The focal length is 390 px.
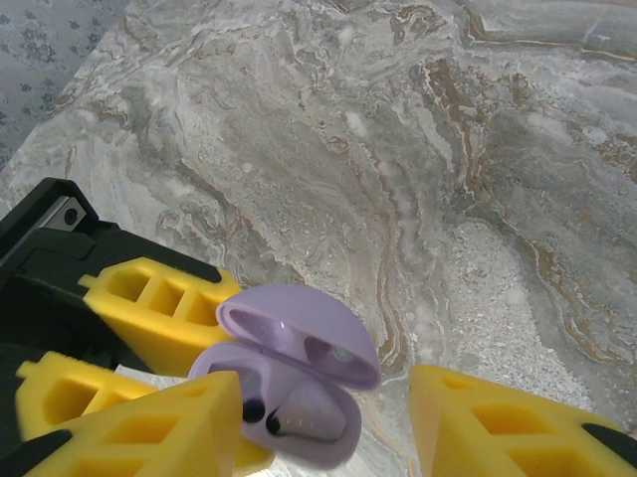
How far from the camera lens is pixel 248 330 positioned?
0.11 metres

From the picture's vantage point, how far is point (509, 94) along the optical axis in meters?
0.32

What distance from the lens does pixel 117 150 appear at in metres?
0.46

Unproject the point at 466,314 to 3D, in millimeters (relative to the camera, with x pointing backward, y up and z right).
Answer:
(-275, -54, 104)

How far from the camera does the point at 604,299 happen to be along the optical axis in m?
0.25

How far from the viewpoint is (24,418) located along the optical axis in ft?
0.29

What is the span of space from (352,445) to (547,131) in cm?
29.3

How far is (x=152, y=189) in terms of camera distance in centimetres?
42.0

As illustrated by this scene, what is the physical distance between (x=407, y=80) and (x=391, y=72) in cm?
2.0

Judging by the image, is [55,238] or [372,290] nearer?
[55,238]

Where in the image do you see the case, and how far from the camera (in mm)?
[300, 398], 100 mm

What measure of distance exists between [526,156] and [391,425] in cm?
22.4

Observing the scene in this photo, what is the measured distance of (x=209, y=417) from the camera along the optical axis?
71 millimetres

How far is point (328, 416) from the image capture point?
0.10 m

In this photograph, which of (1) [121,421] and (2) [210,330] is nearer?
(1) [121,421]

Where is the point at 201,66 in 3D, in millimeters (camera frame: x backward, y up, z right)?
(-459, 206, -141)

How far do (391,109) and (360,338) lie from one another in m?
0.29

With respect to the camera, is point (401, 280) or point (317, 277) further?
point (317, 277)
